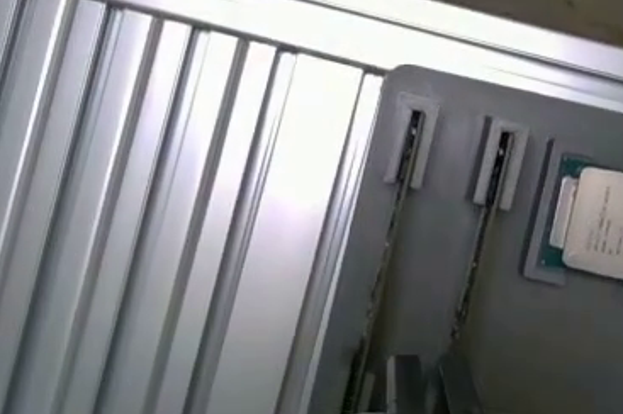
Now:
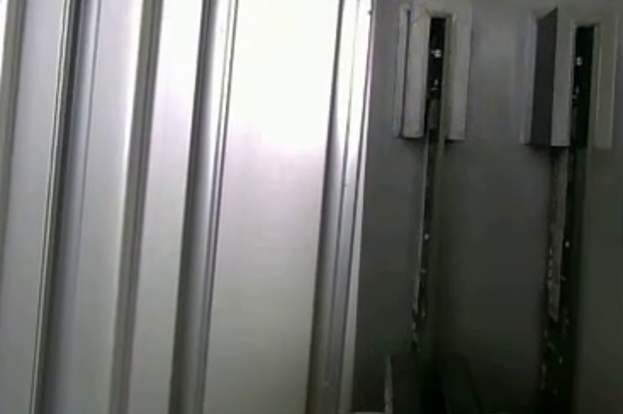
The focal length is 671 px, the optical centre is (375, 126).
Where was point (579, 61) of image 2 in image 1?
[501, 152]
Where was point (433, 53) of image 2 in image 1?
[411, 131]
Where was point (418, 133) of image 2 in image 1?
[392, 180]
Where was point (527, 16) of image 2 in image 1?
[478, 113]
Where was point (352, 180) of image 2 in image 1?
[347, 204]
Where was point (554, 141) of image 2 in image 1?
[475, 200]
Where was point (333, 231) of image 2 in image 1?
[331, 230]
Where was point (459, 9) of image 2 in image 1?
[431, 106]
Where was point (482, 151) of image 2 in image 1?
[435, 196]
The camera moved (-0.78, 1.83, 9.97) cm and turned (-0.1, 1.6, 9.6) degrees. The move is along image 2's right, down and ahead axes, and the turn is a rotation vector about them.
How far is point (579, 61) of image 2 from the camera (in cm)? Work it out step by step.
In image 1: (501, 152)
Lens distortion: small
Without the rotation = (501, 152) rotated by (0.1, -1.6, -9.6) degrees = (484, 131)
Parallax in x = 484 − 579 = -95 px
Pixels from centre = 484 − 375 = 109 px
Depth = (focal length × move right − pixels from centre × move ahead) ÷ parallax = (671 × (-0.78) − 109 × 9.97) ÷ (-95) = (-523.38 − 1086.73) ÷ (-95) = -1610.11 ÷ (-95) = 16.9 cm
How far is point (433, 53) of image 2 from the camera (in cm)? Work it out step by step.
In image 1: (411, 131)
Lens distortion: small
Without the rotation = (411, 131) rotated by (0.1, -1.6, -9.6) degrees = (393, 125)
Parallax in y = 125 − 53 = 72 px
Pixels from centre = 125 − 126 = -1 px
Depth = (focal length × move down − pixels from centre × move ahead) ÷ parallax = (671 × 1.83 − (-1) × 9.97) ÷ 72 = (1227.93 − (-9.97)) ÷ 72 = 1237.9 ÷ 72 = 17.2 cm
